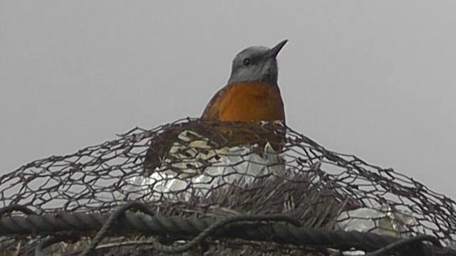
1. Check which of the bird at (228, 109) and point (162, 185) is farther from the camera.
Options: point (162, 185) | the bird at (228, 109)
the bird at (228, 109)
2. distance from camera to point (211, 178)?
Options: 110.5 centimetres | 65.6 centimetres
65.6 centimetres
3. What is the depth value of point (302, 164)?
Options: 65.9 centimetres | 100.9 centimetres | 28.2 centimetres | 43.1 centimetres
65.9 centimetres
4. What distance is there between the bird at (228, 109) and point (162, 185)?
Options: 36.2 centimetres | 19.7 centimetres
36.2 centimetres
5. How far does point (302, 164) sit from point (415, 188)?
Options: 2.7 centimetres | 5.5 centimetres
5.5 centimetres
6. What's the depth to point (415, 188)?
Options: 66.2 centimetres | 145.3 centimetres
66.2 centimetres
